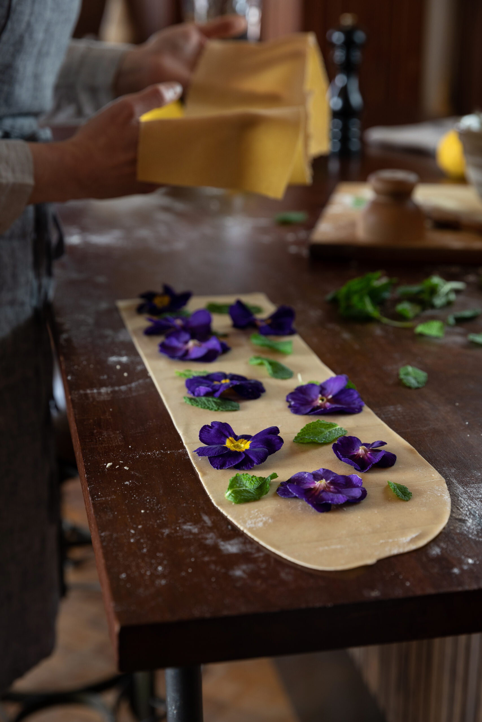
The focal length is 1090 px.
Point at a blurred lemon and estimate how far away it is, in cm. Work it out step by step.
Pixel: (451, 155)
Opposite edges: (449, 131), (455, 178)
Span in the image = sqrt((455 - 449)^2 + (178 - 131)^2) = 47 px
True span: about 6.5 cm
Depth = focal length * true span / span in the image = 1090 * 6.5 / 47 = 150.7 cm
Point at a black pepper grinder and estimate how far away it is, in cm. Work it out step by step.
Pixel: (345, 86)
Opposite edges: (345, 154), (347, 12)
Span in the image = sqrt((347 - 345)^2 + (154 - 12)^2) = 142 px
True span: about 22.2 cm
Depth = focal length * true span / span in the image = 1090 * 22.2 / 142 = 170.4 cm
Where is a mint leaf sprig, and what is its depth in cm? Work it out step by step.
Pixel: (212, 403)
Opposite edges: (184, 400), (238, 406)
Span in the image = sqrt((238 - 184)^2 + (406 - 400)^2) = 54 px
True span: about 3.8 cm
Depth = focal length * true span / span in the image = 1090 * 3.8 / 54 = 76.7 cm
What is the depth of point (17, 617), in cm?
99.9
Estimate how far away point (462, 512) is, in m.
0.676
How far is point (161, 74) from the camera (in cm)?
109.4
